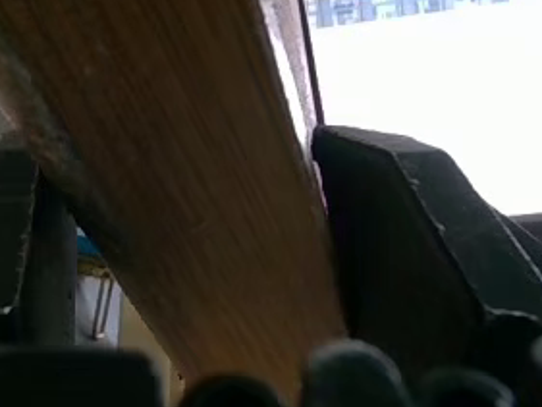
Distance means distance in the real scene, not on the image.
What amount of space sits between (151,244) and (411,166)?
0.094ft

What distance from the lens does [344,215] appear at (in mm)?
94

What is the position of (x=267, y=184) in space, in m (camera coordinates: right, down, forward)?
(-0.001, -0.002, 0.077)

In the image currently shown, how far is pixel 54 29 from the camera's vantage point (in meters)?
0.061

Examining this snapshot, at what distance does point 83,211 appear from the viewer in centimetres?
7.7

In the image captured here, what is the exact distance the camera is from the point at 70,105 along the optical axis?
0.066 m

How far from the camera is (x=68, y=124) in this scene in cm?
6.7

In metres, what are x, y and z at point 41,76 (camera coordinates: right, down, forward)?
(-0.020, -0.011, 0.063)

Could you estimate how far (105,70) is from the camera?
6.4 cm

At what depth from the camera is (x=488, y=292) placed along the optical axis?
6.9 cm

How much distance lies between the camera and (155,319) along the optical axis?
0.315 ft

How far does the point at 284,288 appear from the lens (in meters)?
0.091

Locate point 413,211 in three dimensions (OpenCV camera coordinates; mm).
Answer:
(13, 1, 77)

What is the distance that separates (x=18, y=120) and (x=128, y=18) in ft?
0.050
